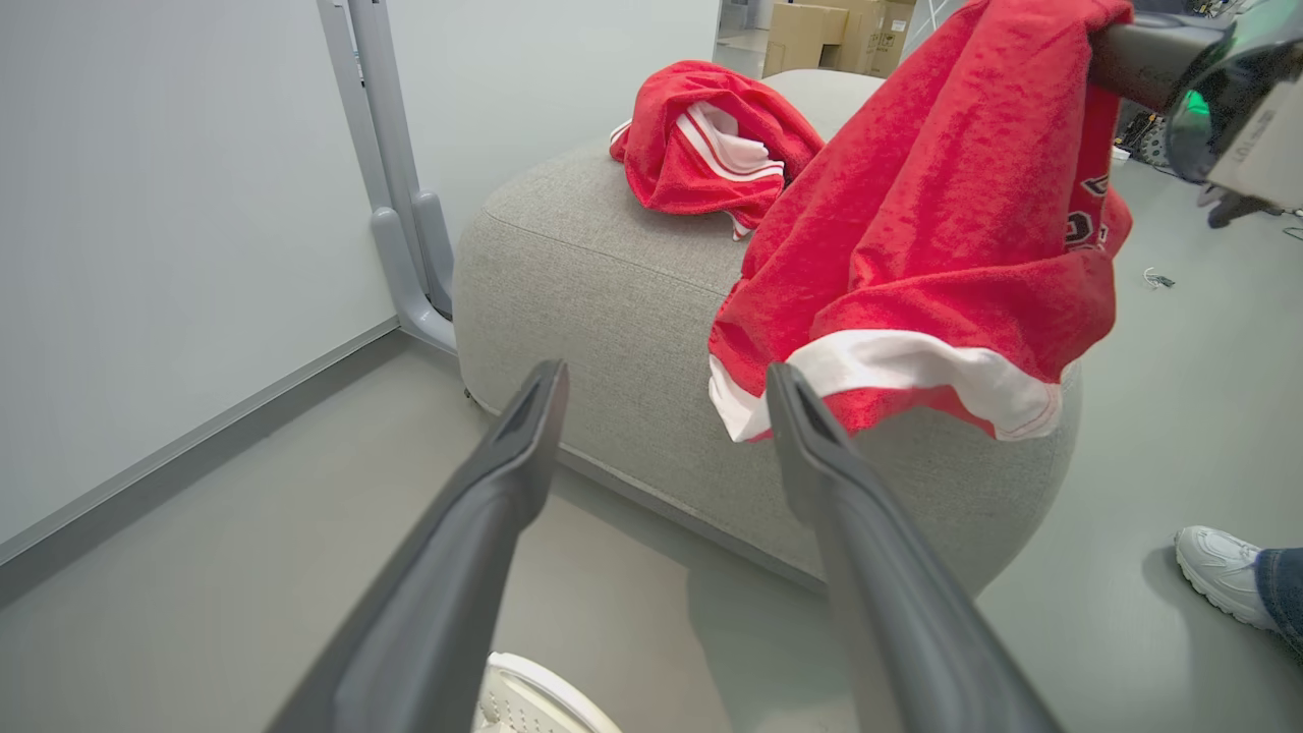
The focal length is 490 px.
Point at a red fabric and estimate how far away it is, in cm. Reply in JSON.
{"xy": [676, 184], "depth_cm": 39.4}
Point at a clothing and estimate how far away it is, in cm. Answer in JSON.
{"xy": [924, 286], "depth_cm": 18.9}
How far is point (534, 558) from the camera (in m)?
0.572
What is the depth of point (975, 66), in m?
0.188
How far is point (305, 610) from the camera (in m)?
0.504
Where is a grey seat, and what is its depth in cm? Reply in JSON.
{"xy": [595, 278], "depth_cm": 42.7}
